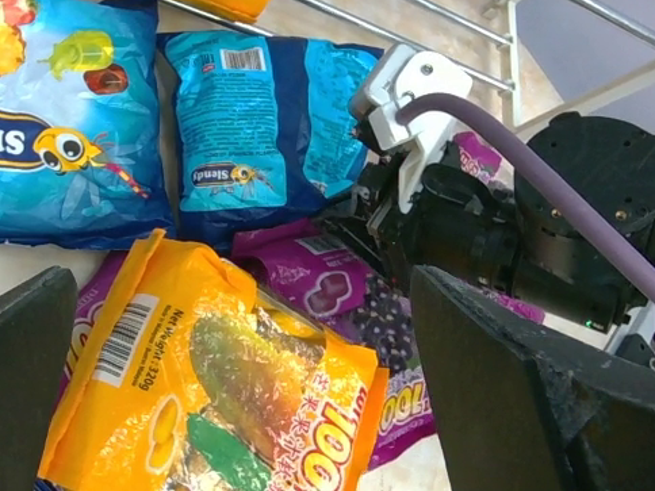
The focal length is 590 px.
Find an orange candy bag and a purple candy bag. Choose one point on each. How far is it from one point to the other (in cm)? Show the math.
Orange candy bag: at (214, 426), depth ≈ 28.7 cm
Purple candy bag: at (298, 260), depth ≈ 39.4 cm
Gap in the image plane ≈ 8.9 cm
Depth gap = 39.4 - 28.7 = 10.7 cm
Straight-line distance = √(gap in the image plane² + depth gap²) = √(8.9² + 10.7²) = 13.9 cm
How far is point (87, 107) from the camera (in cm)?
38.4
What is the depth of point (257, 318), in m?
0.303
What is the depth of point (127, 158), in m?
0.391
